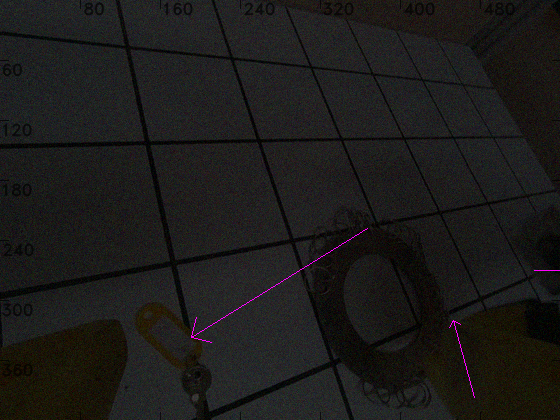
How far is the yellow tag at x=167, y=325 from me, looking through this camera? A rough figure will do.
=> 0.22 m.
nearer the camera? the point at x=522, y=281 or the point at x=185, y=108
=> The point at x=185, y=108.
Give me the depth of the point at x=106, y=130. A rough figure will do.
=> 0.26 m.
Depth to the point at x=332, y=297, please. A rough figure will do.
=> 0.29 m.
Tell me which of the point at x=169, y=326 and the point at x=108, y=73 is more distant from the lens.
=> The point at x=108, y=73.
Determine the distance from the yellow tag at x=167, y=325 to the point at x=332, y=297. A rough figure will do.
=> 0.13 m.
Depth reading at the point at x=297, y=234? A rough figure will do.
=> 0.30 m.
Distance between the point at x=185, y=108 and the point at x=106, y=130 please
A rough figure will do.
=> 0.07 m.
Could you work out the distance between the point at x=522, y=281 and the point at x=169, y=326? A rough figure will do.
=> 0.40 m.
